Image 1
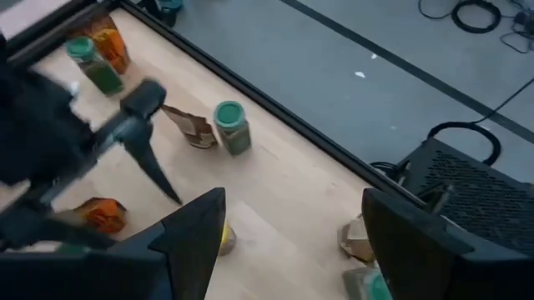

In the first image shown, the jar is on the left.
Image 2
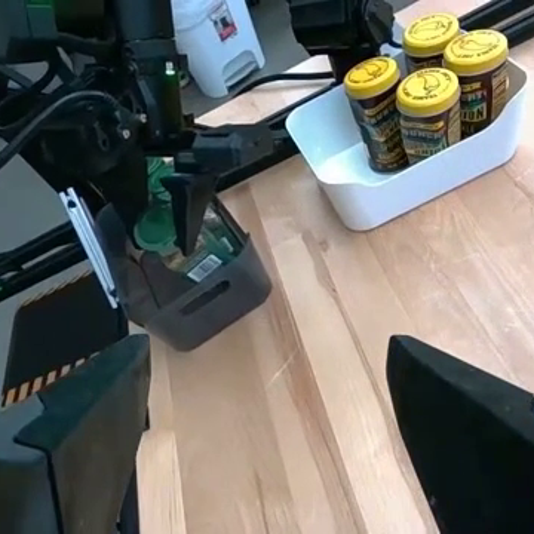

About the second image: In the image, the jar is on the right.
